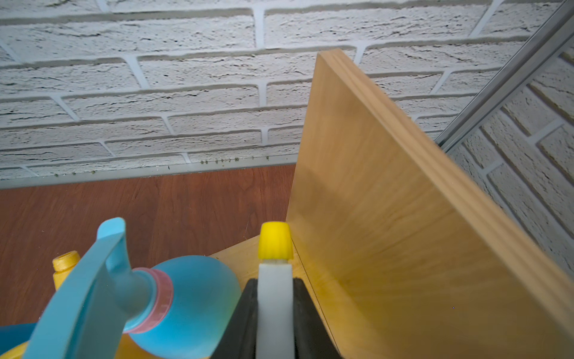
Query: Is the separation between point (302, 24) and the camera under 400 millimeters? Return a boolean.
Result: True
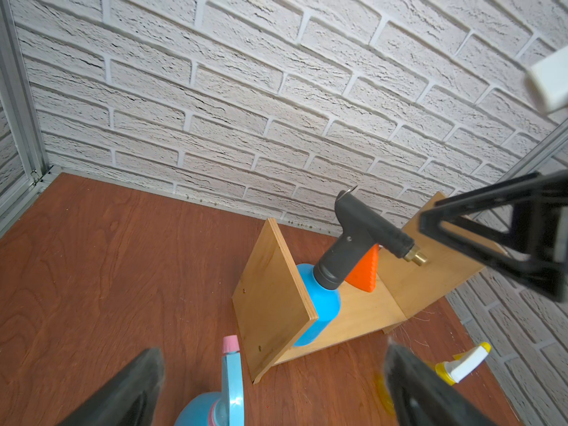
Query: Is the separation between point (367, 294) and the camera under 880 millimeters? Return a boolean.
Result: True
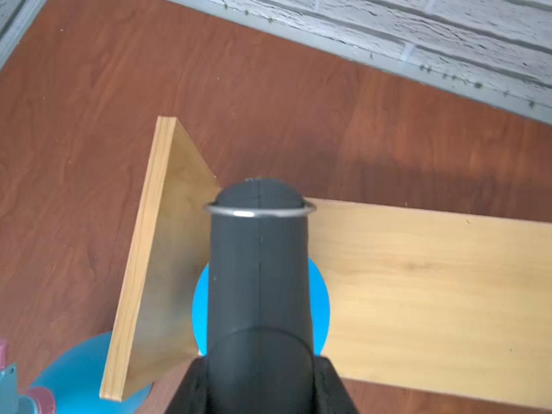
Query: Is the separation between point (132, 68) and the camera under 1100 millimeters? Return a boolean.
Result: True
